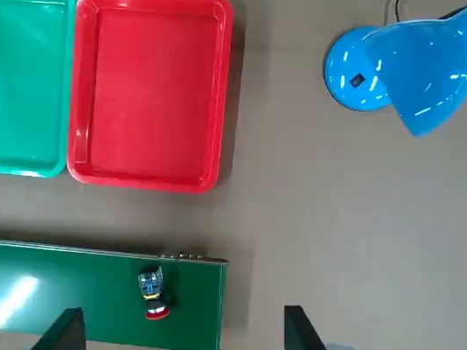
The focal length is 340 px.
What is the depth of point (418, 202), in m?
0.589
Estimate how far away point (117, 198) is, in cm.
61.6
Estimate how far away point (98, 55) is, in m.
0.596
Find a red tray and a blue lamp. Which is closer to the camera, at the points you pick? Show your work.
Red tray: pixel (153, 47), depth ≈ 59.1 cm
Blue lamp: pixel (417, 66), depth ≈ 28.4 cm
Depths: 28.4 < 59.1
Answer: blue lamp
